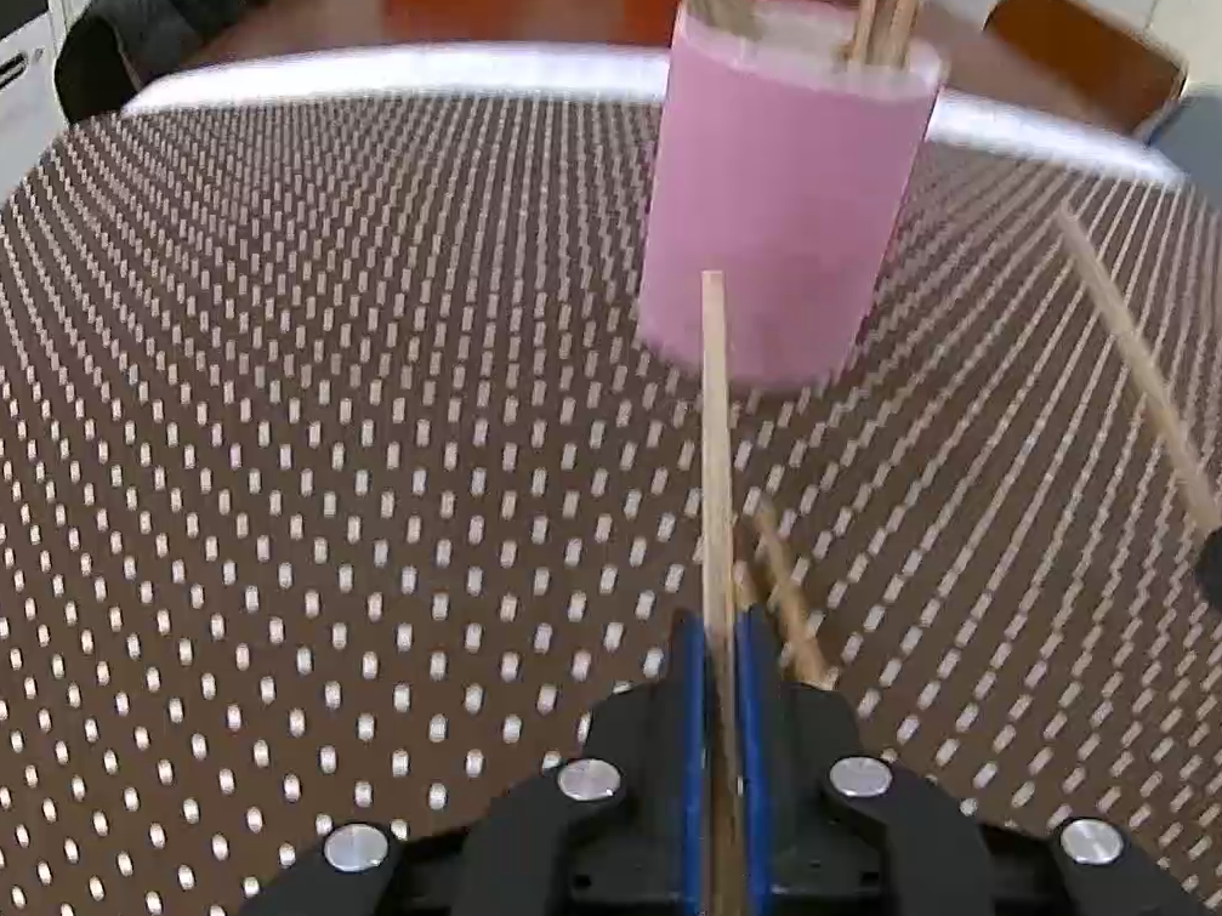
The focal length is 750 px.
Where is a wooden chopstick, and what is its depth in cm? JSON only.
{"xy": [720, 516], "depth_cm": 13.4}
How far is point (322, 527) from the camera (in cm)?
16.9
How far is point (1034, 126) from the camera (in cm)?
47.6
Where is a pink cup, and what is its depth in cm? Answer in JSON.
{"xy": [788, 155], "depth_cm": 17.7}
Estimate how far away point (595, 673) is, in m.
0.16
